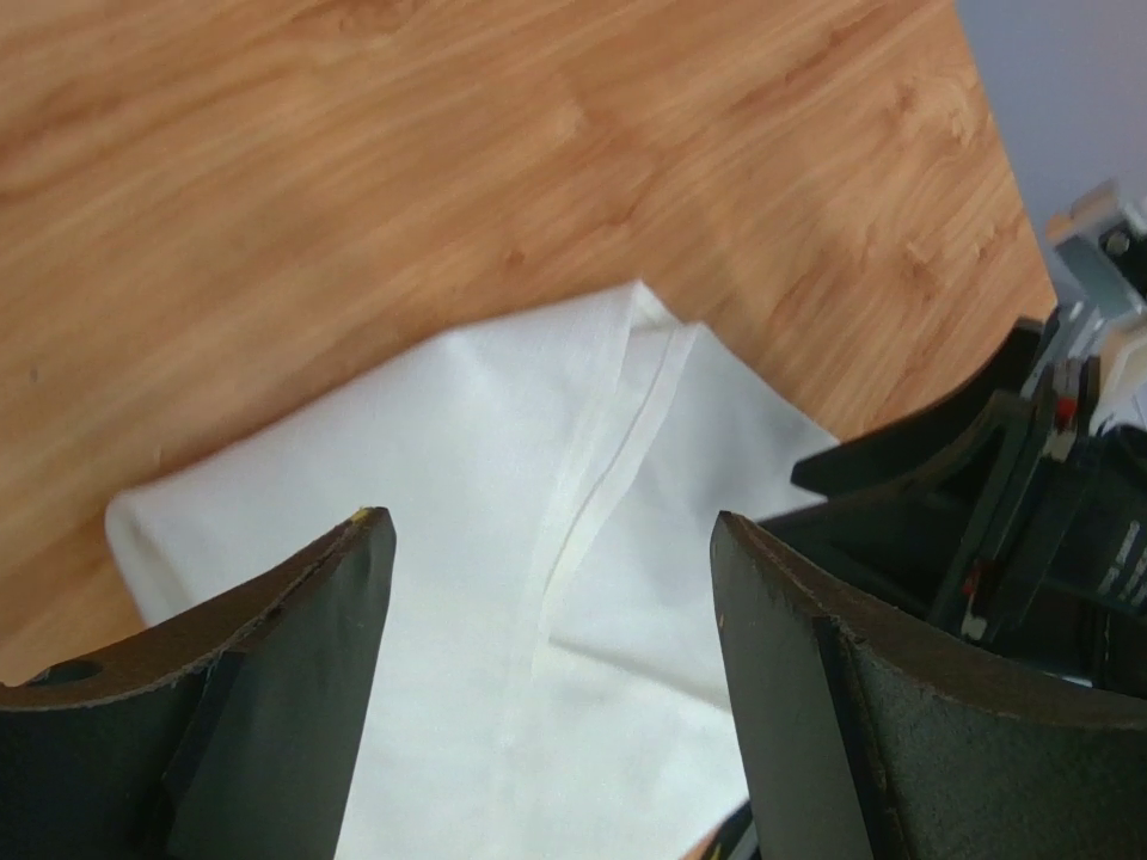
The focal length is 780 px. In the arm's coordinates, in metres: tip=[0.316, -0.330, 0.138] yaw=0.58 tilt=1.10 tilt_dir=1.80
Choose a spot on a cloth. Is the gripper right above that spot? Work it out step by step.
Cloth: at (557, 437)
Going straight down, the gripper lands at: (335, 530)
Error right in the picture ≈ 0.088 m
Error up in the picture ≈ 0.037 m
Picture right, in the arm's axes = (cos(yaw), sin(yaw)) = (cos(0.58), sin(0.58)) = (0.836, 0.548)
Picture up, in the arm's axes = (-sin(yaw), cos(yaw)) = (-0.548, 0.836)
Move = error right × picture right + error up × picture up = 0.088 × (0.836, 0.548) + 0.037 × (-0.548, 0.836) = (0.053, 0.079) m
New position = tip + move = (0.316, -0.330) + (0.053, 0.079) = (0.369, -0.251) m
Length of the move = √(0.053² + 0.079²) = 0.095 m
Lined up (within 0.02 m)? 0.095 ≥ 0.02, so no
